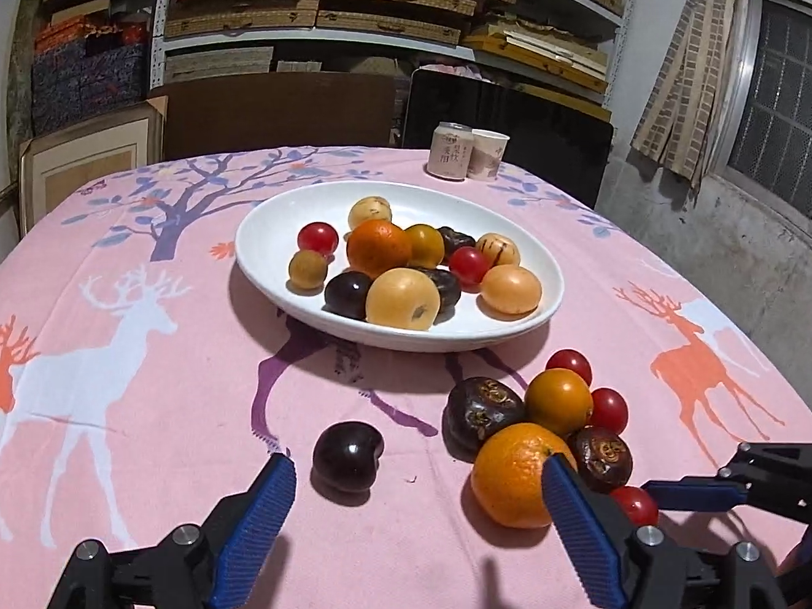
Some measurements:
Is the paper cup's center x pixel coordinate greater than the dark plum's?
Yes
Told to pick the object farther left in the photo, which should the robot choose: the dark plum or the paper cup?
The dark plum
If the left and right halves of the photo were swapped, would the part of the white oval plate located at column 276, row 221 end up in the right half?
Yes
